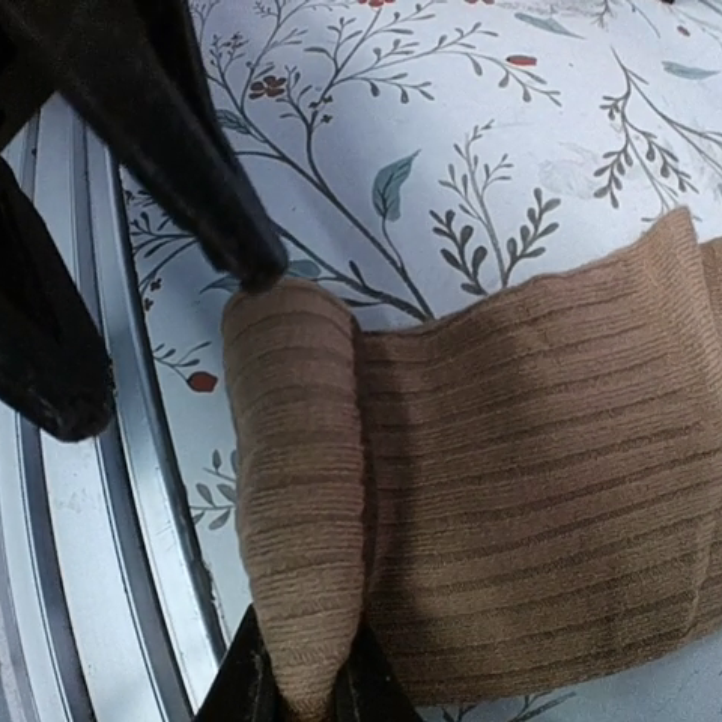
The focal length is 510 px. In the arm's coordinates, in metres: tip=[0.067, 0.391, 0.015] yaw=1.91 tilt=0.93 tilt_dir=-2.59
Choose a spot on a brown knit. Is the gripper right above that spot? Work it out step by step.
Brown knit: pixel (548, 458)
Spot straight below the gripper: (313, 618)
Offset right in the picture ≈ 0.050 m
Offset up in the picture ≈ 0.028 m
Picture right, in the arm's axes = (cos(yaw), sin(yaw)) = (cos(1.91), sin(1.91)) = (-0.333, 0.943)
Picture up, in the arm's axes = (-sin(yaw), cos(yaw)) = (-0.943, -0.333)
Move = offset right × picture right + offset up × picture up = 0.050 × (-0.333, 0.943) + 0.028 × (-0.943, -0.333) = (-0.043, 0.038) m
Goal = tip + move = (0.067, 0.391) + (-0.043, 0.038) = (0.024, 0.429) m
Length of the move = √((-0.043)² + 0.038²) = 0.057 m
Lined up (within 0.02 m)? 0.057 ≥ 0.02, so no
